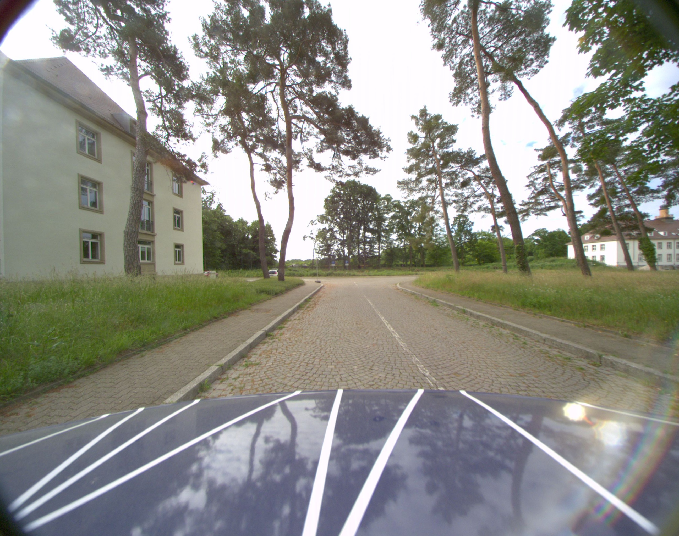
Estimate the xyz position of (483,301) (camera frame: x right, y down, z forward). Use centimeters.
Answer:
(576, 122, 959)

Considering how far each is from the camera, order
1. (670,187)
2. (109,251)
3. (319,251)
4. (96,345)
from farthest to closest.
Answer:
(319,251) > (670,187) > (109,251) > (96,345)

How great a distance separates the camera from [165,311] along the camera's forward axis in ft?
19.9

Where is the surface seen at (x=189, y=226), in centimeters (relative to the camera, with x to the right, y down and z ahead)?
(-1652, -482, 2604)

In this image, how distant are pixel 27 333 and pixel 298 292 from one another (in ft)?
39.6

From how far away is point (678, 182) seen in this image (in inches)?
1136

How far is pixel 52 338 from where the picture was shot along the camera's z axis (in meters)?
3.82

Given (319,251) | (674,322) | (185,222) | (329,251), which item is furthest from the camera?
(319,251)

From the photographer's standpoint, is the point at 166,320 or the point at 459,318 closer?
the point at 166,320

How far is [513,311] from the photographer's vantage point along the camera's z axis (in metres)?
7.77

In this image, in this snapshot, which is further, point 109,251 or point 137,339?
point 109,251

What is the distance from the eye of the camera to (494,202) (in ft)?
102

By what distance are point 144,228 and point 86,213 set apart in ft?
15.6

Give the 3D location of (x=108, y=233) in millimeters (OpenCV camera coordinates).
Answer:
(-16622, -2628, 17091)

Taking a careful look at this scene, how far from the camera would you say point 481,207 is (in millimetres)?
29723

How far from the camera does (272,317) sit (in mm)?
7810

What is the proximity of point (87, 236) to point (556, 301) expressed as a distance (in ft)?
94.2

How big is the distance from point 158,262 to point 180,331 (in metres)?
20.8

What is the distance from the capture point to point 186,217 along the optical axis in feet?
84.1

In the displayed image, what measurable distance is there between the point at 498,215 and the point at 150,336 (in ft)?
110

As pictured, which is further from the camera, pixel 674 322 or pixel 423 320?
pixel 423 320

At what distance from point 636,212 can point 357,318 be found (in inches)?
1939

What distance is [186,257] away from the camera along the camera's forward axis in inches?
1000
